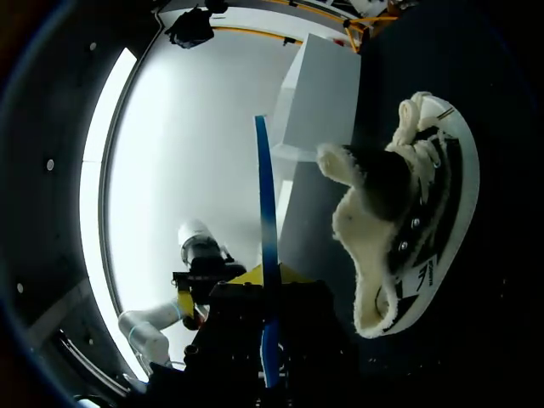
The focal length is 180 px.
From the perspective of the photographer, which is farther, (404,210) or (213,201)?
(213,201)

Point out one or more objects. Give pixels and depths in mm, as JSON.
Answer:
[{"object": "shoe", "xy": [408, 230], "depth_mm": 90}]

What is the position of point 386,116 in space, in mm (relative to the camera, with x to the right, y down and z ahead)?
(186, -138, 227)

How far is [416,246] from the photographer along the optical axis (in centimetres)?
9.1

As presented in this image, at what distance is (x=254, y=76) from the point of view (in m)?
1.399

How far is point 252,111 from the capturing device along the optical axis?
1.462 meters

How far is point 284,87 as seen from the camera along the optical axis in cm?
61.7

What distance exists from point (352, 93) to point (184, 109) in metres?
1.580

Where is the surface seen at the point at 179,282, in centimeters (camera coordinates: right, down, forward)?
(-14.7, 12.8, 23.6)

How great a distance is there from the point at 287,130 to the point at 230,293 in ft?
0.994

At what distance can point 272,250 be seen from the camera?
0.285ft

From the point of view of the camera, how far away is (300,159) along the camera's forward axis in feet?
1.903

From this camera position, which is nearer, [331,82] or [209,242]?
[331,82]

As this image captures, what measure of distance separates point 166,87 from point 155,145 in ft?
2.060

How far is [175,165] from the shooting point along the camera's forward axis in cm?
144.3

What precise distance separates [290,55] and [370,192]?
6.526 ft

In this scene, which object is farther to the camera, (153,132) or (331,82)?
(153,132)

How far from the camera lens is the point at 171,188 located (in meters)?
1.463
